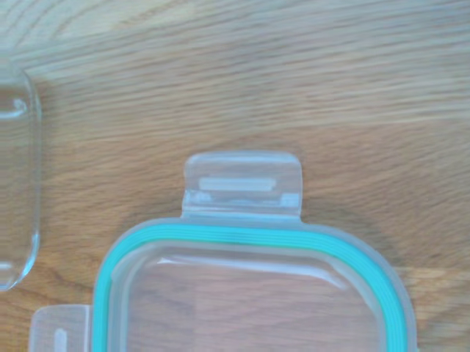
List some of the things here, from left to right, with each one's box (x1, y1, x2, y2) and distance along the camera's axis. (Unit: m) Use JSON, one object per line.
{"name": "clear plastic container lid", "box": [0, 58, 40, 290], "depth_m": 0.220}
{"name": "clear plastic container lid", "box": [30, 152, 416, 352], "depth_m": 0.176}

